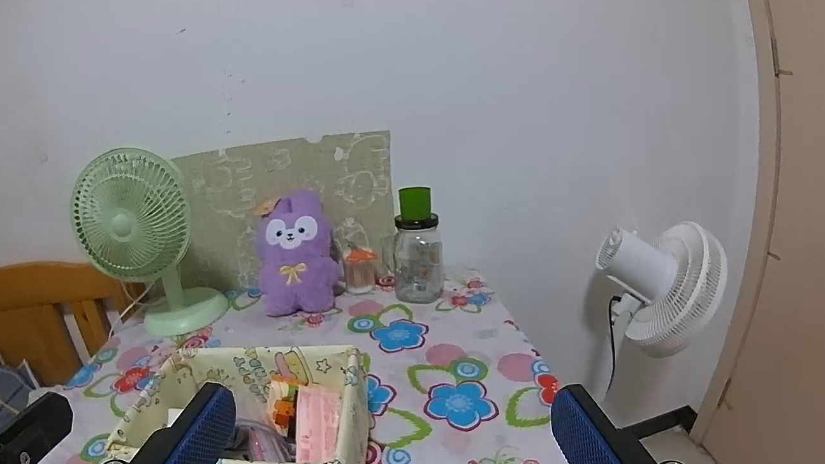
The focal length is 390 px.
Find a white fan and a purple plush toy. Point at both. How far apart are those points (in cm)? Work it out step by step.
White fan: at (673, 278), depth ≈ 63.4 cm
Purple plush toy: at (301, 275), depth ≈ 64.7 cm
Offset in the image plane ≈ 70.9 cm
Depth offset = 64.7 − 63.4 = 1.3 cm
Total distance = √(offset in the image plane² + depth offset²) = √(70.9² + 1.3²) = 70.9 cm
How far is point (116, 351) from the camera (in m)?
0.557
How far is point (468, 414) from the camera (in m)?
0.406
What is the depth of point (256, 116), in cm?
67.3
